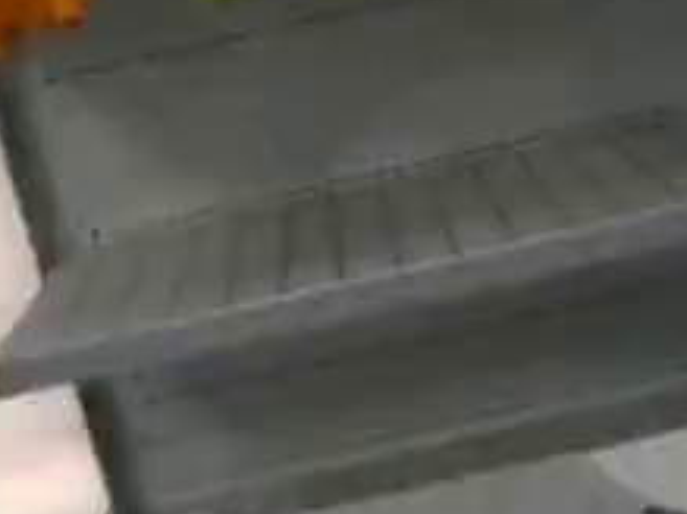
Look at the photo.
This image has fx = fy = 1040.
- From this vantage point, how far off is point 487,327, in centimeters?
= 137.7
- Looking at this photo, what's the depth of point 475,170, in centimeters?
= 126.4
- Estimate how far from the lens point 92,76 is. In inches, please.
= 52.2
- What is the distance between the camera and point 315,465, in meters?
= 1.431
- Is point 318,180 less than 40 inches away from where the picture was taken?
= no
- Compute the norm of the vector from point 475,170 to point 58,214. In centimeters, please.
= 53.6
